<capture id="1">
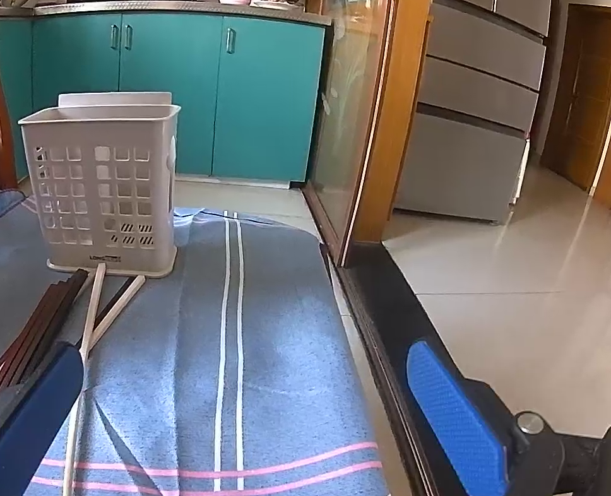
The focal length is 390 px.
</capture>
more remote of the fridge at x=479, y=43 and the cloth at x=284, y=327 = The fridge.
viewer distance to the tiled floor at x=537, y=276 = 141.6cm.
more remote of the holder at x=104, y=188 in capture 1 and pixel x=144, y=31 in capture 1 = Pixel x=144, y=31 in capture 1.
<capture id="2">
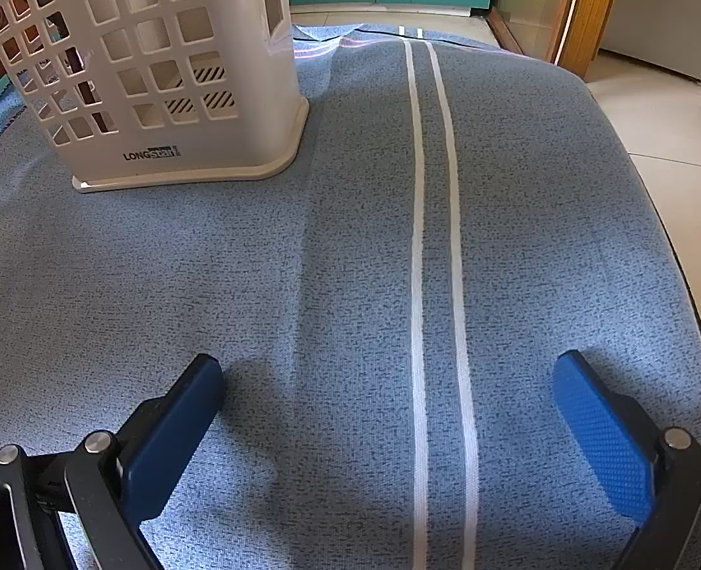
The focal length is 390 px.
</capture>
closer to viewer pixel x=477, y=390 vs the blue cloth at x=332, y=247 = Pixel x=477, y=390.
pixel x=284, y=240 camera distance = 13.7cm.
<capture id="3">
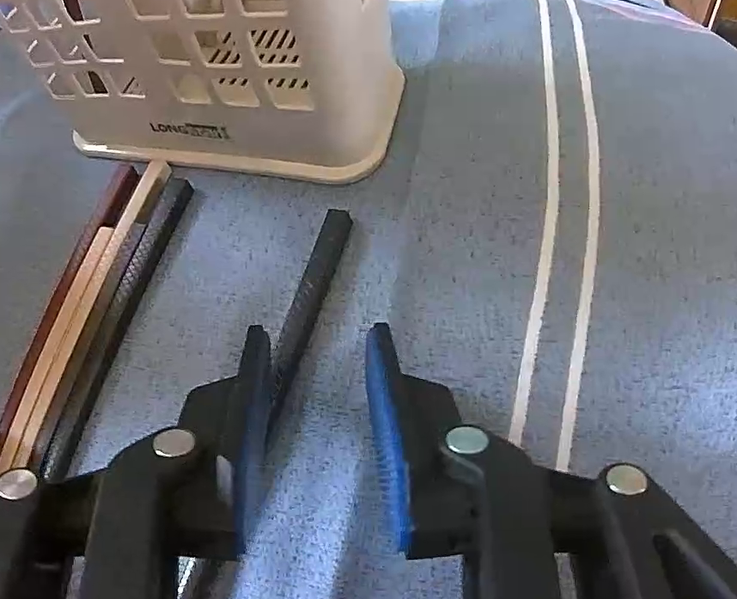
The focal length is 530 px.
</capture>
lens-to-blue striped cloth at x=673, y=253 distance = 13.6cm.
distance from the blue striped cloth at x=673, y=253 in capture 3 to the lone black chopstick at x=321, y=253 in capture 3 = 10.4cm.
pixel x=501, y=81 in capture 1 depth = 139.5cm.
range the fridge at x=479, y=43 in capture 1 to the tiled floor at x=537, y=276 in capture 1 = 96.6cm.
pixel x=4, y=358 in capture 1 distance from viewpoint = 21.2cm.
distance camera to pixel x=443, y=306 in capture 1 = 114.6cm.
